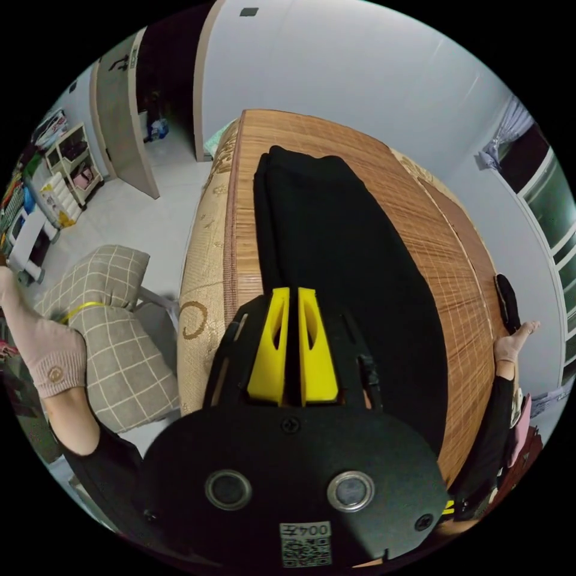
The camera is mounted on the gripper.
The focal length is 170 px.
What distance separates point (402, 173) from the camera? (in centimeters) Digits only.
Answer: 56.1
What's the camera depth reading for point (170, 250)? (in centimeters) Digits only.
Answer: 81.5
Say the depth of point (186, 311). (in centimeters) Digits only.
Answer: 19.2
What is the depth value of point (278, 234)? (in centimeters) Digits only.
Answer: 22.5
From the camera, how far is point (371, 164)? (in centimeters) Digits only.
Answer: 48.4
Looking at this photo, what's the depth of point (230, 174)? (in centimeters) Digits only.
Answer: 27.3
How far is point (165, 402) from me, looking through this camera? (in centimeters) Digits only.
Answer: 18.8
